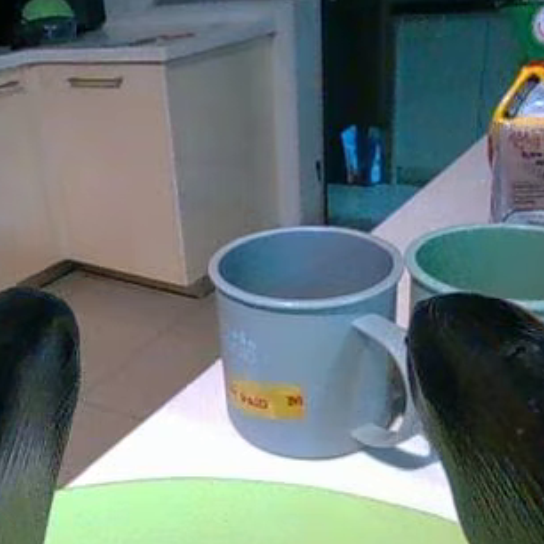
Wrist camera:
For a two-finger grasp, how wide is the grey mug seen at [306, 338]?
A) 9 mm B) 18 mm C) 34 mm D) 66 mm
D

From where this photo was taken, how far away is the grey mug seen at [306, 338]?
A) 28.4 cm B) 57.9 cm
A

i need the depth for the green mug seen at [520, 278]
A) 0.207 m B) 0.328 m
B

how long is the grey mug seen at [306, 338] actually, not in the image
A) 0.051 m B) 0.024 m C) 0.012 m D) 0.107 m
D

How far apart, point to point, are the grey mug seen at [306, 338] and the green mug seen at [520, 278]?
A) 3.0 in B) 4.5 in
B

